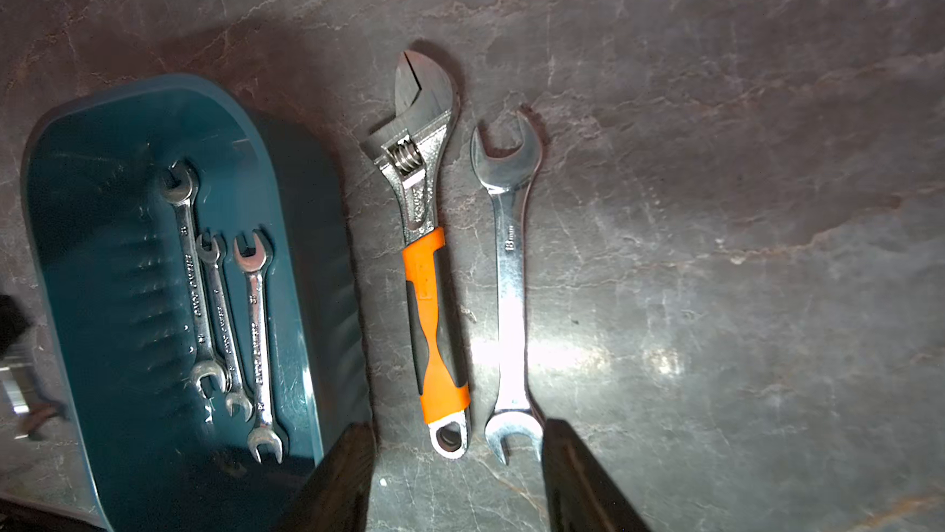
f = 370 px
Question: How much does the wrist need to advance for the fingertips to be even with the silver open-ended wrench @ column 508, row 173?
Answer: 11.0 cm

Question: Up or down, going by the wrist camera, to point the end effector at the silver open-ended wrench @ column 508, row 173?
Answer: up

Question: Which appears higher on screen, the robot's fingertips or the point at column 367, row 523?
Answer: the robot's fingertips

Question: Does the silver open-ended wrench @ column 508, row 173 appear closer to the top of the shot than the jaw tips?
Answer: yes

